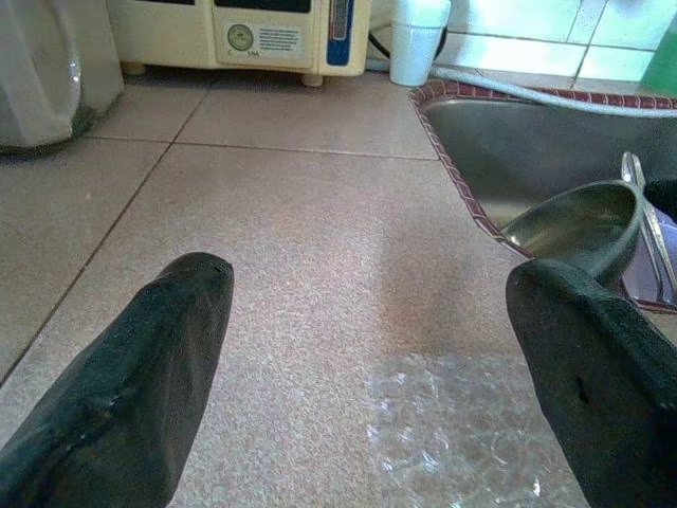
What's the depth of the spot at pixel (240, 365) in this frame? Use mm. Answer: 150 mm
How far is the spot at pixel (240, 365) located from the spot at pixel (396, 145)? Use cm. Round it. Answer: 21 cm
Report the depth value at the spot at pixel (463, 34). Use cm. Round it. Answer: 49 cm
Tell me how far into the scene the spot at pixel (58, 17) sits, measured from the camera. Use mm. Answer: 224 mm
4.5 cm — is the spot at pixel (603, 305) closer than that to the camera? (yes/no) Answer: No
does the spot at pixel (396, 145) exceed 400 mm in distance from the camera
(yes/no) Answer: No
